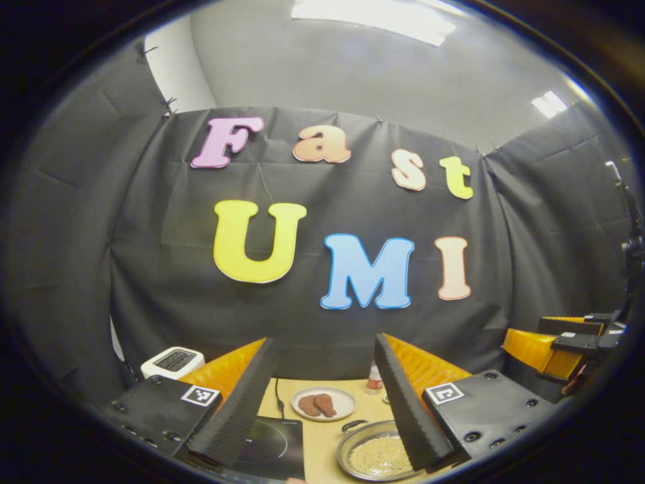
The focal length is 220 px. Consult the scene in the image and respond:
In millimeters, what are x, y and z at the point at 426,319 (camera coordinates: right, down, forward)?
(423, 354, 741)

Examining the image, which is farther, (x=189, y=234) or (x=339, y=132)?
(x=339, y=132)

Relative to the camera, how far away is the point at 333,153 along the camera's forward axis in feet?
3.037

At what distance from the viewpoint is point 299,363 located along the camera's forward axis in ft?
2.234

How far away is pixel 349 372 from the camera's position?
692 mm

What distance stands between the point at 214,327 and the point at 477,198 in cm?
148.5

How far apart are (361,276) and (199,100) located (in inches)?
81.10

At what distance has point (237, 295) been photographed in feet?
2.226

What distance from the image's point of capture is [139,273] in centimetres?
62.7

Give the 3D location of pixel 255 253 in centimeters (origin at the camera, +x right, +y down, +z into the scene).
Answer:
(-23.4, 4.6, 72.4)

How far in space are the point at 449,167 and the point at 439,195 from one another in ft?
0.970

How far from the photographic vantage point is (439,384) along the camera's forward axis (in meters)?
0.069

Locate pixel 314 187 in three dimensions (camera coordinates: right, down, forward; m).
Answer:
(-0.034, -0.251, 0.842)

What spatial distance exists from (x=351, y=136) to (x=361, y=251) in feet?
2.283

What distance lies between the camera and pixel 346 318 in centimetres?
71.1

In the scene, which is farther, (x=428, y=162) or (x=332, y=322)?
(x=428, y=162)

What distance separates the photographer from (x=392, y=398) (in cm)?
8.0

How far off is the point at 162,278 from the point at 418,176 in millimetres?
1253

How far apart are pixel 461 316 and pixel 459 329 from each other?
0.071 m

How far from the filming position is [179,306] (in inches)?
25.26

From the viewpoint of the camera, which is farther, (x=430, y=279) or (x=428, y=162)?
(x=428, y=162)
